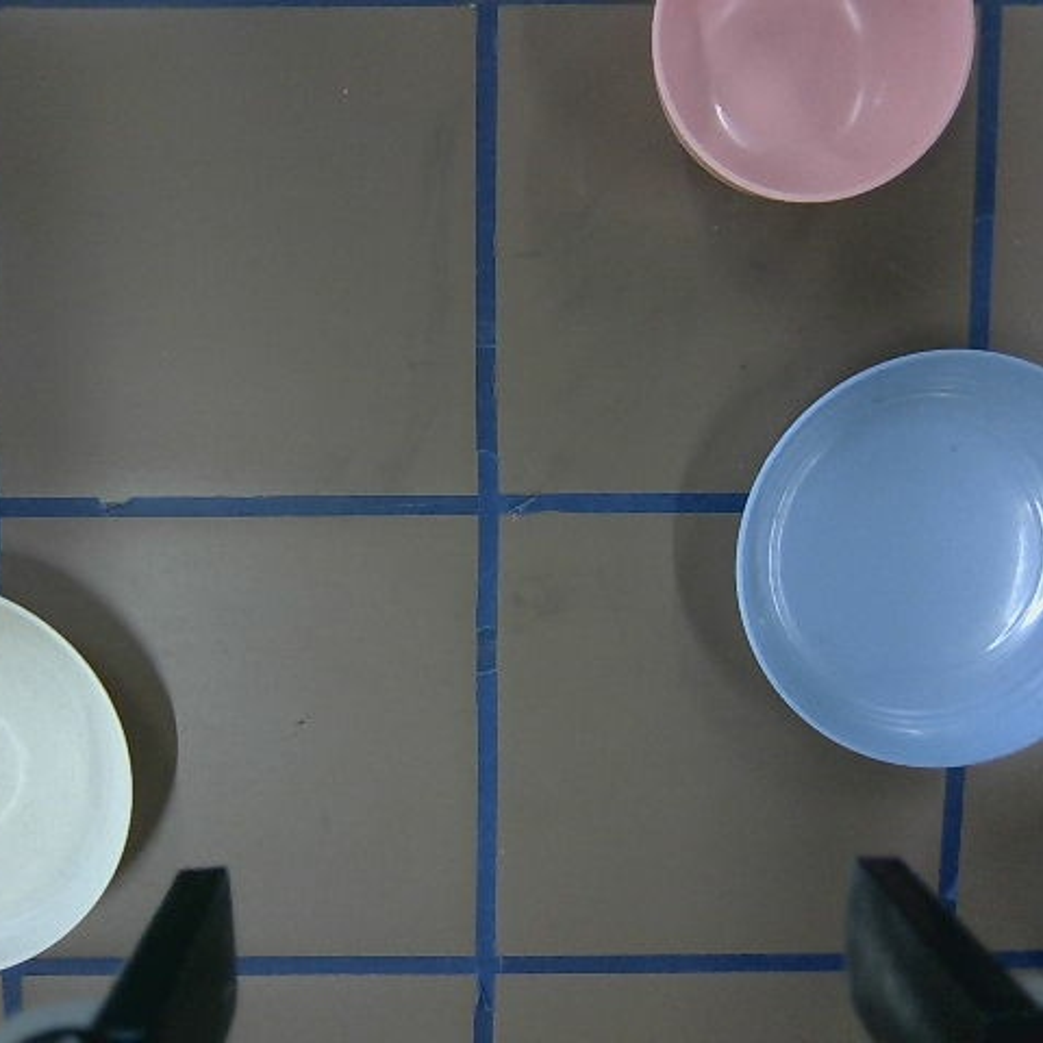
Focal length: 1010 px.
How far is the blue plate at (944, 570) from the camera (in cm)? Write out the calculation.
Physical span ≈ 20.0 cm
Edge pixels: (943, 350), (943, 765)
Span in the image = 765 − 350 = 415 px
Distance = focal length × physical span / span in the image = 1010 × 20.0 / 415 = 48.7 cm
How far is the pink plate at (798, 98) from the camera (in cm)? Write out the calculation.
Physical span ≈ 12.5 cm
Edge pixels: (663, 101), (959, 101)
Span in the image = 959 − 663 = 296 px
Distance = focal length × physical span / span in the image = 1010 × 12.5 / 296 = 42.7 cm
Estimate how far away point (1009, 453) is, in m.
0.491
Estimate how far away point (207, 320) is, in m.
0.489
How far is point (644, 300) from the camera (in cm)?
48.8
